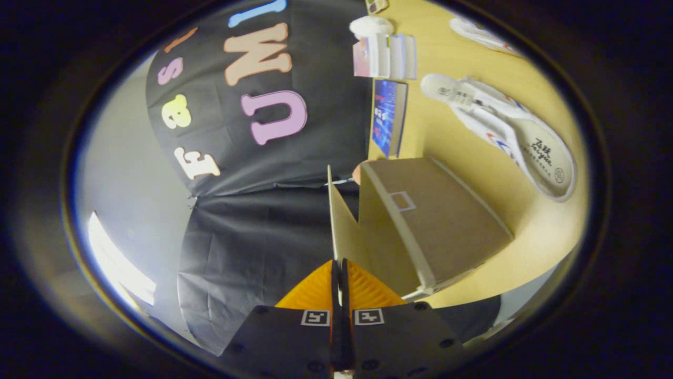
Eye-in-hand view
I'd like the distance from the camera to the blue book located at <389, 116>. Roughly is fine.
Its depth is about 44 centimeters.
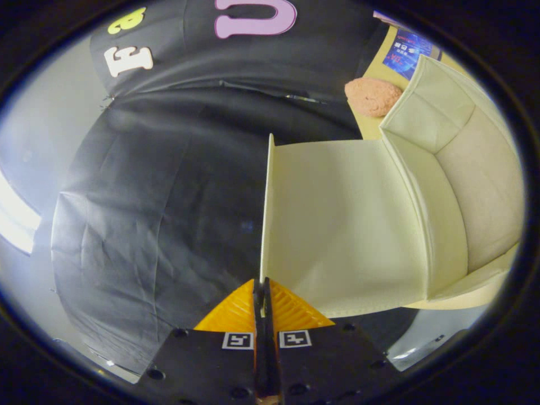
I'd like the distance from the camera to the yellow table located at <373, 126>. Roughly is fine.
Its depth is about 47 centimeters.
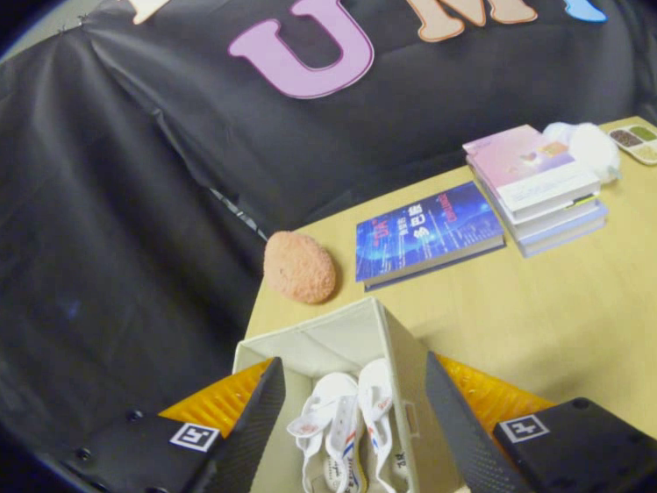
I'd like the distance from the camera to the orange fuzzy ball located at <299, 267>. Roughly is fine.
Its depth is about 53 centimeters.
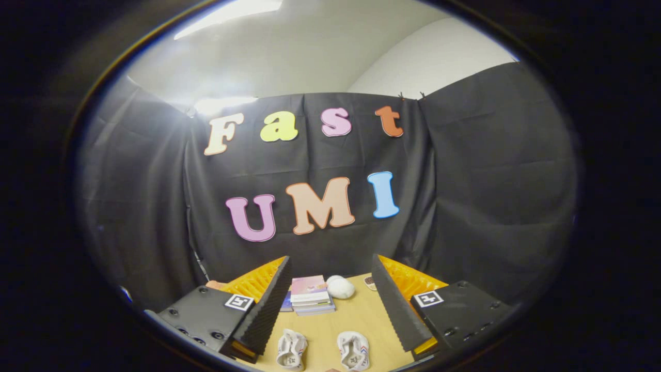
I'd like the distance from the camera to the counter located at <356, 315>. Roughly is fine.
Its depth is about 52 centimeters.
